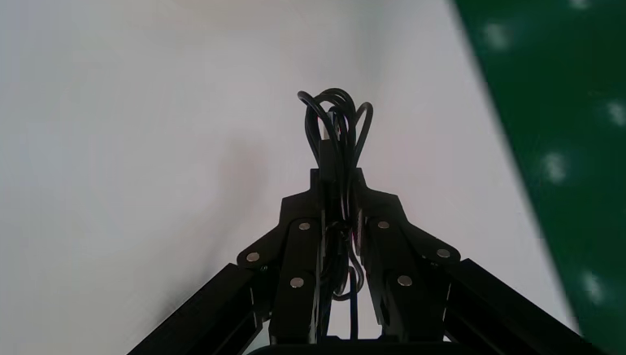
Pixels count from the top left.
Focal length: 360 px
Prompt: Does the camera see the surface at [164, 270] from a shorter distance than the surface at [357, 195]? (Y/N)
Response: N.

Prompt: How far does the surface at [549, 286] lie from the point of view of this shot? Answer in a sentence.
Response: The camera's distance to the surface at [549, 286] comes out to 37.4 centimetres.

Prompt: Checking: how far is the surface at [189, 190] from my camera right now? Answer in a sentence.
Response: The surface at [189, 190] appears at a camera distance of 22.2 centimetres.

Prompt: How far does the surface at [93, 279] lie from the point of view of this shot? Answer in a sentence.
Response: The z-distance from the camera to the surface at [93, 279] is 19.7 centimetres.

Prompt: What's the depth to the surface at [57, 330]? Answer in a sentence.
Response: The camera's distance to the surface at [57, 330] comes out to 18.9 centimetres.

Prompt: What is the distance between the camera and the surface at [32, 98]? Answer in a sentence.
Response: The depth of the surface at [32, 98] is 18.7 centimetres.

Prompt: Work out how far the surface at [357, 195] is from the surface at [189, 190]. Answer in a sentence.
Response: A straight line from the surface at [357, 195] to the surface at [189, 190] would be 13.0 centimetres long.

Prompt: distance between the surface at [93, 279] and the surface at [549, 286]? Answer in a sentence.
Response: The straight-line distance between the surface at [93, 279] and the surface at [549, 286] is 41.9 centimetres.

